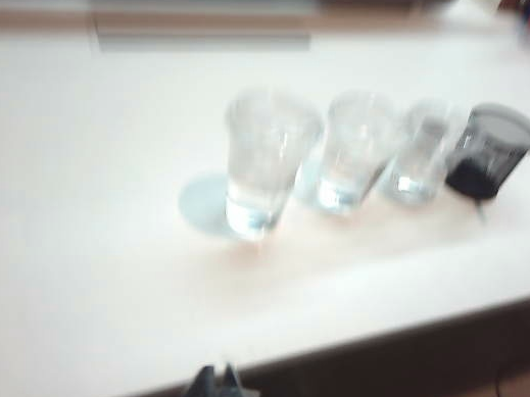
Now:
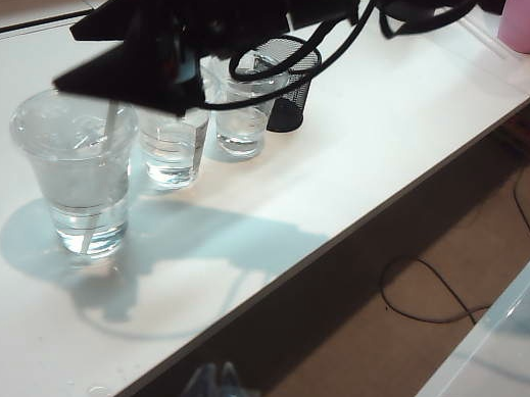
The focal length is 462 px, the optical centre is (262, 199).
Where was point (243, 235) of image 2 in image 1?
[390, 276]
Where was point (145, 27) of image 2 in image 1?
moved
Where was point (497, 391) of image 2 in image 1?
out of view
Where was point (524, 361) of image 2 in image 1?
out of view
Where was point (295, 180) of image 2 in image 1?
[456, 241]
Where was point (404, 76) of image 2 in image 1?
out of view
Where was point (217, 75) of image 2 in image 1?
[412, 120]
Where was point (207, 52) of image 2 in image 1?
moved
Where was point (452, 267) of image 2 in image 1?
out of view
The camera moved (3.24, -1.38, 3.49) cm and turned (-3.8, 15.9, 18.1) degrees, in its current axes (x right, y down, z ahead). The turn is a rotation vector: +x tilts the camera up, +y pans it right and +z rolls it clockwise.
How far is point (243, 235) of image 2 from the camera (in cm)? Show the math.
Match in image 1: (390, 276)
Lens distortion: small
Corrected for the turn = (390, 276) rotated by (3.8, -15.9, -18.1) degrees = (272, 221)
Shift in x = 272 - 243 = 29 px
Pixels from centre = 272 - 262 = 10 px
Depth = (focal length · move right - pixels from centre · move ahead) / shift = (462 · 3.24 - 10 · 3.49) / 29 = (1496.88 - 34.9) / 29 = 1461.98 / 29 = 50.4 cm
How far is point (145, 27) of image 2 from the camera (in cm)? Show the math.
Match in image 1: it moved, so can't triangulate
Depth ≈ 27.5 cm
